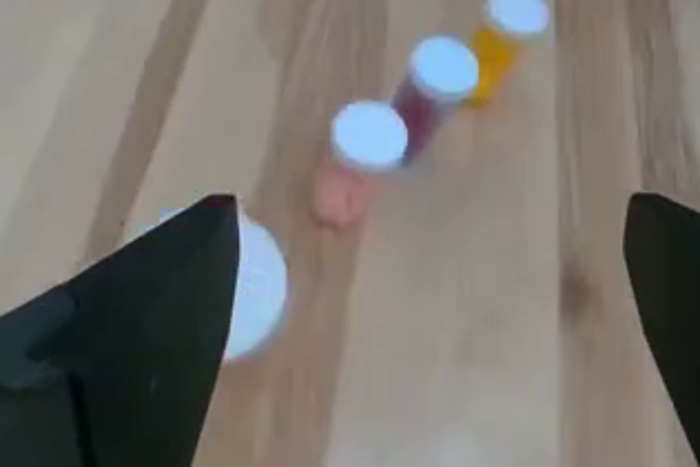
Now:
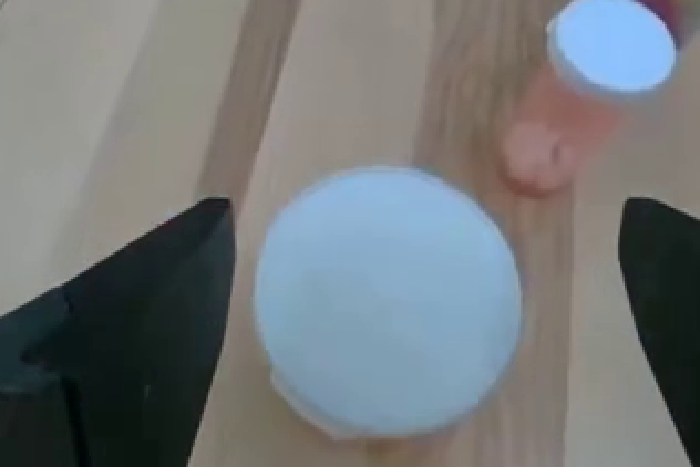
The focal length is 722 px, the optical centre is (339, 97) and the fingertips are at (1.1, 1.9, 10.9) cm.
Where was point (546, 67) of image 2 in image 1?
[330, 148]
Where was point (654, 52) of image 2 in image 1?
[396, 143]
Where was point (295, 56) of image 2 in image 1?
[172, 121]
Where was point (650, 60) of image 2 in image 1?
[392, 149]
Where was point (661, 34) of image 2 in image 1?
[402, 132]
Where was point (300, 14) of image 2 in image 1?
[178, 89]
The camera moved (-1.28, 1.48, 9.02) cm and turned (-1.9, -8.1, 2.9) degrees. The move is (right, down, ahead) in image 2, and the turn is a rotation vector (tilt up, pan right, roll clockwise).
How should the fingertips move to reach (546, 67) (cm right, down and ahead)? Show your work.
Same point in image 1: (330, 148)
Lens distortion: small
Corrected for the turn = (330, 148) rotated by (1.9, 8.1, -2.9) degrees = (434, 122)
Disparity in x = 434 - 546 = -112 px
Pixels from centre = 434 - 339 = 95 px
Depth = (focal length * move right - pixels from centre * move ahead) / disparity = (722 * (-1.28) - 95 * 9.02) / (-112) = (-924.16 - 856.9) / (-112) = -1781.06 / (-112) = 15.9 cm
Right of the camera = (x - centre x) * depth / focal length = (546 - 339) * 15.9 / 722 = 4.6 cm
Down from the camera = (y - centre y) * depth / focal length = (67 - 97) * 15.9 / 722 = -0.7 cm
From the fingertips = (right, down, depth) - fingertips = (4.6, -0.7, 15.9) - (1.1, 1.9, 10.9) = (3.5, -2.6, 5.0) cm
Between the fingers? no
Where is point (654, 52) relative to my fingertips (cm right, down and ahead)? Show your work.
Same point in image 1: (396, 143)
Lens distortion: small
Corrected for the turn = (396, 143) rotated by (1.9, 8.1, -2.9) degrees = (502, 114)
Disparity in x = 502 - 654 = -152 px
Pixels from centre = 502 - 339 = 163 px
Depth = (focal length * move right - pixels from centre * move ahead) / disparity = (722 * (-1.28) - 163 * 9.02) / (-152) = (-924.16 - 1470.26) / (-152) = -2394.42 / (-152) = 15.8 cm
Right of the camera = (x - centre x) * depth / focal length = (654 - 339) * 15.8 / 722 = 6.9 cm
Down from the camera = (y - centre y) * depth / focal length = (52 - 97) * 15.8 / 722 = -1.0 cm
From the fingertips = (right, down, depth) - fingertips = (6.9, -1.0, 15.8) - (1.1, 1.9, 10.9) = (5.8, -2.9, 4.9) cm
Between the fingers? no
